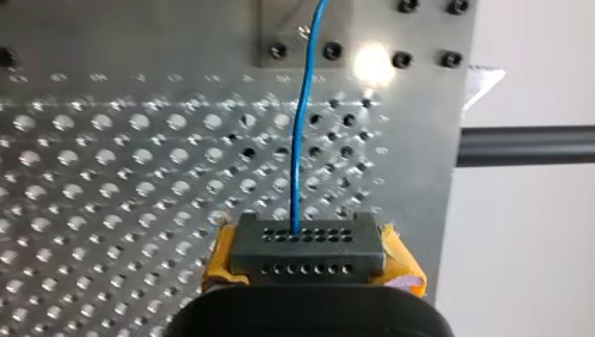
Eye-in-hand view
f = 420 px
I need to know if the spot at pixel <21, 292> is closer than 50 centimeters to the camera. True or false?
true
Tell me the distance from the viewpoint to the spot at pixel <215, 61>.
About 23.4 centimeters from the camera.
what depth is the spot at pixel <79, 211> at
That's 24.9 centimeters.
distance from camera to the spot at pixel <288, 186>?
About 26.2 centimeters.
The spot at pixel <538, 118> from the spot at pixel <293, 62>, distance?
Best guess: 19.7 centimeters.
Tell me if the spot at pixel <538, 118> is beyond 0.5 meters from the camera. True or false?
false
